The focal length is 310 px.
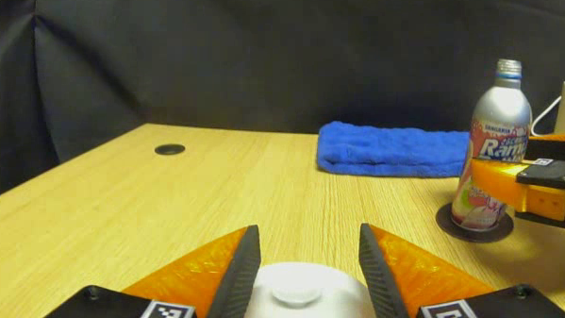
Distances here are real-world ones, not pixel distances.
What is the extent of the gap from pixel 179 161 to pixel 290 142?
8.73 inches

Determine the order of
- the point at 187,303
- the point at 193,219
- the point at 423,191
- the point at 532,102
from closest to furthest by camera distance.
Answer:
1. the point at 187,303
2. the point at 193,219
3. the point at 423,191
4. the point at 532,102

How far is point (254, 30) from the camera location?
523 millimetres

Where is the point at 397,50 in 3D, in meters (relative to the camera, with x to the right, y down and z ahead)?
(0.216, -0.224, 0.498)

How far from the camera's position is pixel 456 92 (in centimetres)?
51.3

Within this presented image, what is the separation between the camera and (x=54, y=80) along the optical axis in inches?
22.16

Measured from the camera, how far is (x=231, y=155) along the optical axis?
531 mm

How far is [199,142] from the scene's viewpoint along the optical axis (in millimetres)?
581

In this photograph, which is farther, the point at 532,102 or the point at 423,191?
the point at 532,102

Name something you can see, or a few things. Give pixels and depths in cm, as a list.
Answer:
- teacup lid (303, 313): 12.2 cm

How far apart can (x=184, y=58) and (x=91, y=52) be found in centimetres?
23.8

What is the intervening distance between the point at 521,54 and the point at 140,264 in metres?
0.70

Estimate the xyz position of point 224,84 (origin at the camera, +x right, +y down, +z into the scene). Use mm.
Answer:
(-121, -170, 595)

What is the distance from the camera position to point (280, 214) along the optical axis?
35.6 centimetres

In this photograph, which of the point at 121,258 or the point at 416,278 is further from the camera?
the point at 121,258

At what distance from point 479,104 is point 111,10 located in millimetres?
684

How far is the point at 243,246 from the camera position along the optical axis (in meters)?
0.14

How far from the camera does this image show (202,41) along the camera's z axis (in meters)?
0.54
